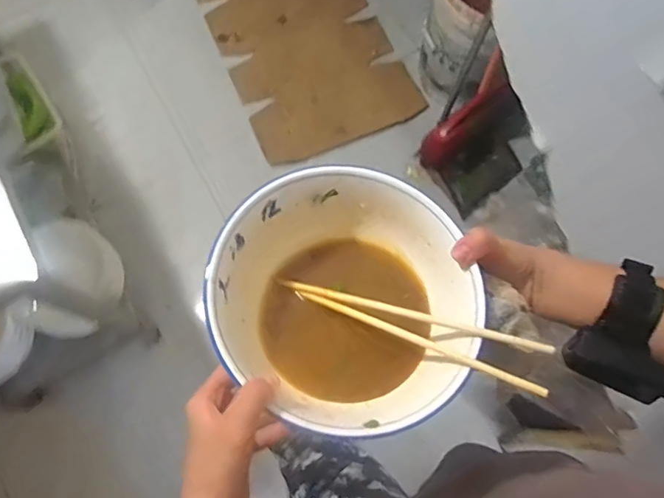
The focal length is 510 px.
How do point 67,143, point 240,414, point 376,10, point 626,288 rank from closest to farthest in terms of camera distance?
point 240,414 → point 626,288 → point 67,143 → point 376,10

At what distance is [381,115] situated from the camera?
1.584m

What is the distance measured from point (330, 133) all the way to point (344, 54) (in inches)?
9.98

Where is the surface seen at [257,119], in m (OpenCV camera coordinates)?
(-0.216, -0.373, 1.464)

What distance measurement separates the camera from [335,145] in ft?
5.041

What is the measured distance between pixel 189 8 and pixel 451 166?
0.942m

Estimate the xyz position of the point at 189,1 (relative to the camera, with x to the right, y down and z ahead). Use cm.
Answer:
(-44.5, -77.4, 157.7)

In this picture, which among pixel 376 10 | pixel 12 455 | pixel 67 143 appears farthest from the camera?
pixel 376 10

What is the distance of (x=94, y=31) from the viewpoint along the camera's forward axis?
161.4 cm

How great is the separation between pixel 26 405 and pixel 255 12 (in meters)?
1.303

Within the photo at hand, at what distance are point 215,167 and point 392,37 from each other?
0.681m

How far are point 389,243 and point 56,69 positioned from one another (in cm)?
155.1

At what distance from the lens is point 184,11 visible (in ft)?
5.155

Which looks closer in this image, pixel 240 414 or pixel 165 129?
pixel 240 414

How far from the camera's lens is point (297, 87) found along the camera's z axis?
160.9 cm

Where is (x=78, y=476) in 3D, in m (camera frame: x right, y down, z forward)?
(-0.653, 0.588, 1.277)

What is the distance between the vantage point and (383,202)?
0.440 metres

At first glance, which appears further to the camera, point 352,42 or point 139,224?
point 352,42

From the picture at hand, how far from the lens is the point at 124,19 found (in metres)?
1.595

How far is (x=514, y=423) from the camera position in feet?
4.166

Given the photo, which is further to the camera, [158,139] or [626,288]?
[158,139]

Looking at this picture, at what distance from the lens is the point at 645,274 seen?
0.433 metres

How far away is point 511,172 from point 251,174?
68.4 cm
